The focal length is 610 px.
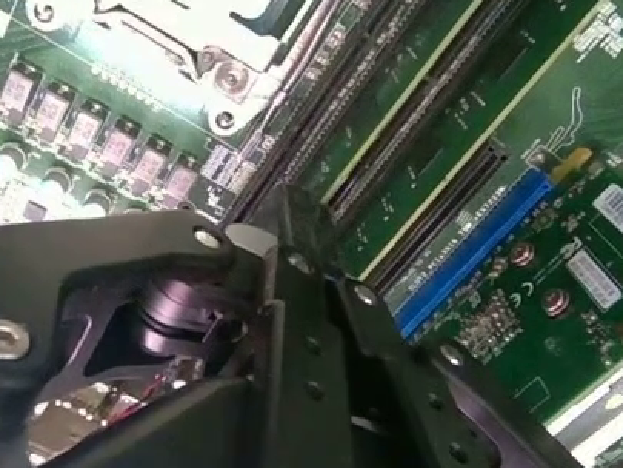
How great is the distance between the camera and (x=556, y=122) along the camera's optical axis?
182 mm

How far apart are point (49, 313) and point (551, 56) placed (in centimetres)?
12.1

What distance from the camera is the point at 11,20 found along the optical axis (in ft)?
0.520

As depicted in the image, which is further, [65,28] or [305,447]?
[65,28]

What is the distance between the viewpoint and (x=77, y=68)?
0.166m

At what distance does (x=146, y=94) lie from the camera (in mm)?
170

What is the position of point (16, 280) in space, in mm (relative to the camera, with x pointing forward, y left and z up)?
(77, 39, -6)

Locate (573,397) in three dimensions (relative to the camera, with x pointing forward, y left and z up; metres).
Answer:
(0.138, -0.057, -0.036)

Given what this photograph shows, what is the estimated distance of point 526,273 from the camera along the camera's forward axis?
0.560 feet

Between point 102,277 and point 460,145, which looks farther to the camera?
point 460,145

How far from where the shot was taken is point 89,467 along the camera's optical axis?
0.062 meters

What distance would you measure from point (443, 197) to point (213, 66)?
0.252 feet

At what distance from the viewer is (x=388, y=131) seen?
17.7 centimetres

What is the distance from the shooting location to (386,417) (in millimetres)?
96

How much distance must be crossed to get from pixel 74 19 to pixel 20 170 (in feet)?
0.164

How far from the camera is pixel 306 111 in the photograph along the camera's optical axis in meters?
0.174

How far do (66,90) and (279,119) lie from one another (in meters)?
0.061

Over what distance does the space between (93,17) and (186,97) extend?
0.106 feet

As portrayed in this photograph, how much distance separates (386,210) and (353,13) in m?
0.055

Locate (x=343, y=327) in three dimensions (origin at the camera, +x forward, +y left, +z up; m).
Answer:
(0.118, -0.006, -0.018)

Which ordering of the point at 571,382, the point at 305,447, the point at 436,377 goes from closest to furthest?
1. the point at 305,447
2. the point at 436,377
3. the point at 571,382

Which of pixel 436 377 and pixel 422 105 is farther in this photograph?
pixel 422 105

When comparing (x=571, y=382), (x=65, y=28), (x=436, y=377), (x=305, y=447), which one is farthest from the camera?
(x=65, y=28)
